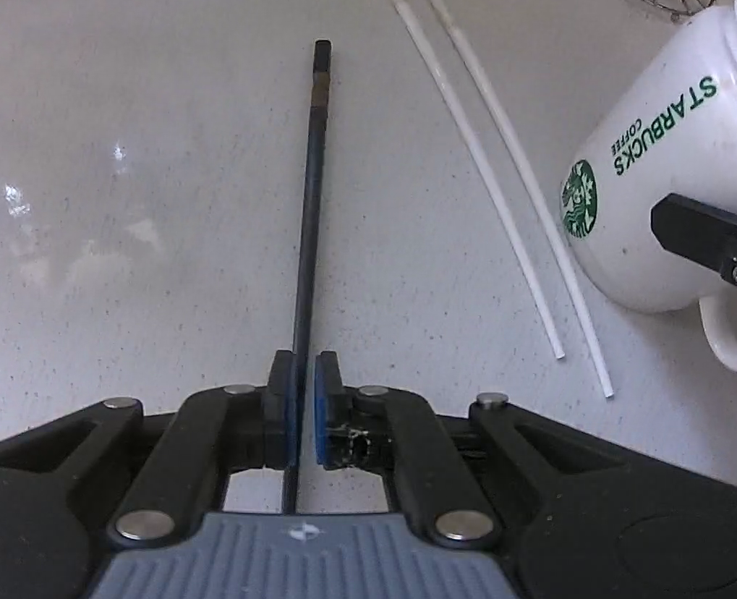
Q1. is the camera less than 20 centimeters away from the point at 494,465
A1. Yep.

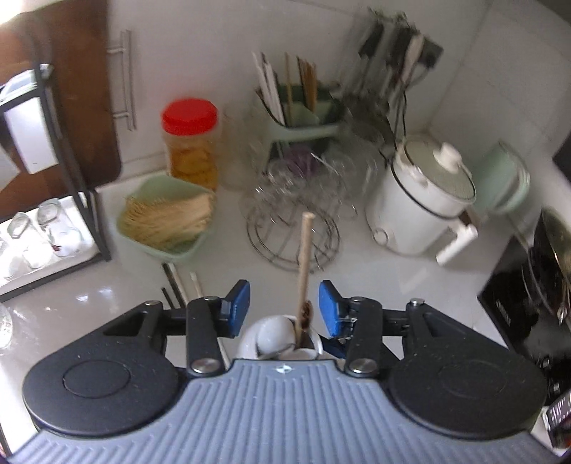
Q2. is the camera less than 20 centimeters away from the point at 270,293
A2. Nope.

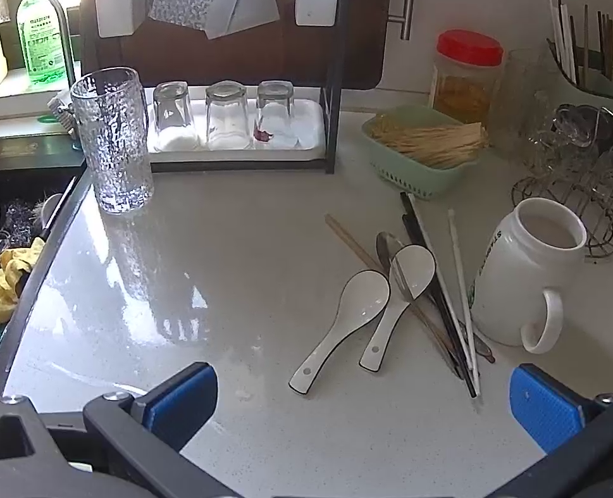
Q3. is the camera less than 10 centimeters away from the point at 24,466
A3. Yep.

